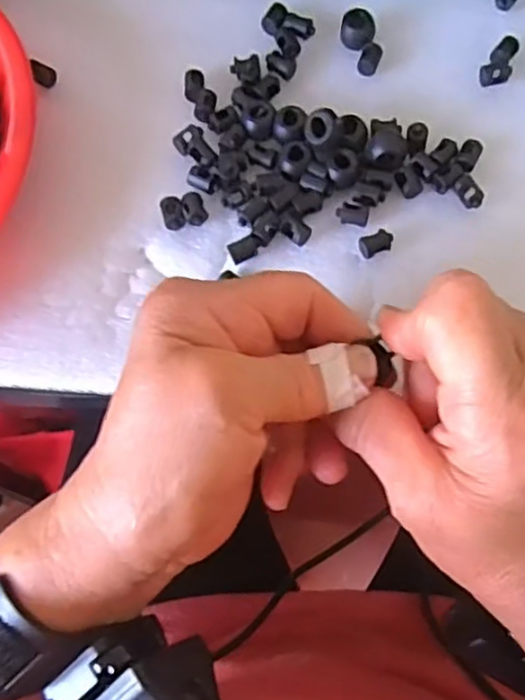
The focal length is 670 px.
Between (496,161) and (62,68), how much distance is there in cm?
21.9

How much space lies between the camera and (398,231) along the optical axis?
12.27 inches

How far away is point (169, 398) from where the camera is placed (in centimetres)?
19.9

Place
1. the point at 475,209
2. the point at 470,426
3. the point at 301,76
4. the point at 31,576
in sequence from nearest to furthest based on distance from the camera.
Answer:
the point at 470,426 < the point at 31,576 < the point at 475,209 < the point at 301,76

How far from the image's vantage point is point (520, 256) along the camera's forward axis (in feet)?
1.023

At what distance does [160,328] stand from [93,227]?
0.422 ft

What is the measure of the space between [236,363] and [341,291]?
11.1 centimetres

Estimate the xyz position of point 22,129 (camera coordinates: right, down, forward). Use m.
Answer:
(-0.105, -0.095, 0.315)

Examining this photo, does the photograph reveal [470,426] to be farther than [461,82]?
No

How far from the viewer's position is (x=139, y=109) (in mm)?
345

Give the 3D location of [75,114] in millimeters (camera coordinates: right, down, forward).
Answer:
(-90, -113, 347)

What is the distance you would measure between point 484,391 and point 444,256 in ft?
0.442

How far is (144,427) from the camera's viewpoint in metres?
0.202

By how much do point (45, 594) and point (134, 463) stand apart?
54mm

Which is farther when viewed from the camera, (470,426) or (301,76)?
(301,76)

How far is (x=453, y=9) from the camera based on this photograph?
1.175 ft

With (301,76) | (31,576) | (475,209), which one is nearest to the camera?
(31,576)

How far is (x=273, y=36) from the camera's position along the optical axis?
0.353 meters

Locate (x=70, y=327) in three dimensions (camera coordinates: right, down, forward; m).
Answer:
(-0.084, -0.009, 0.305)

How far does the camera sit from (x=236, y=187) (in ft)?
1.046

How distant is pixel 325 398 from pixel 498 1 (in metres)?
0.249

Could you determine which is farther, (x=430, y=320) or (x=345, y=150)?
(x=345, y=150)

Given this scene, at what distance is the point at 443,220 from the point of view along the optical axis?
1.025 feet
